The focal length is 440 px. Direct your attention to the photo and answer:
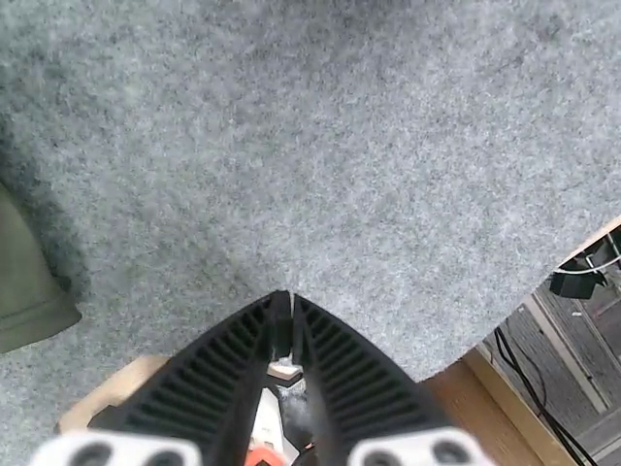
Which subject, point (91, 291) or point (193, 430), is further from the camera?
point (91, 291)

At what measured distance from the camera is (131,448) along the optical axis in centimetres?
7.2

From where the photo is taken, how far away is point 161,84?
198mm

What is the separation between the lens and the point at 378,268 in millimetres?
218

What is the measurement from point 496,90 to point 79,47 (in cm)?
19.2

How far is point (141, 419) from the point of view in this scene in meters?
0.080

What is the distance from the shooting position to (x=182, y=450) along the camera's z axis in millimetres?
73

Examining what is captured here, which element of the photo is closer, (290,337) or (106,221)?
(290,337)

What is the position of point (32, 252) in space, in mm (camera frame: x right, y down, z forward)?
(-131, 9, 199)

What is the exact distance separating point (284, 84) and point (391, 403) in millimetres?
156

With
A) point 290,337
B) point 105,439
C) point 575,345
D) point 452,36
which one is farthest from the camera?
point 575,345

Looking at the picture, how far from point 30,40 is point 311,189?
14.1cm

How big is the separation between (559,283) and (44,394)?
1178 millimetres

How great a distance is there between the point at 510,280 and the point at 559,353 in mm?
1264

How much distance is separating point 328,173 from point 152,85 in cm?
8.9

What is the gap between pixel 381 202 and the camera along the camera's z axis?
0.215m

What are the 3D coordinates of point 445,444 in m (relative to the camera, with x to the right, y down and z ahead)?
(0.022, 0.037, 0.076)

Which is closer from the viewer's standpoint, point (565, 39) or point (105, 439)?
point (105, 439)

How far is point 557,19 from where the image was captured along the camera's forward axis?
204 mm

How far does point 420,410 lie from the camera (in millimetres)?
87

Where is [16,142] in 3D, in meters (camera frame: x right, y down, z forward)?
(-0.140, -0.042, 0.202)

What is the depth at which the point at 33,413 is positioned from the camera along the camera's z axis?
236 mm

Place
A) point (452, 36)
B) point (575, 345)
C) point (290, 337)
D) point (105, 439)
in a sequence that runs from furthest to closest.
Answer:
point (575, 345) → point (452, 36) → point (290, 337) → point (105, 439)
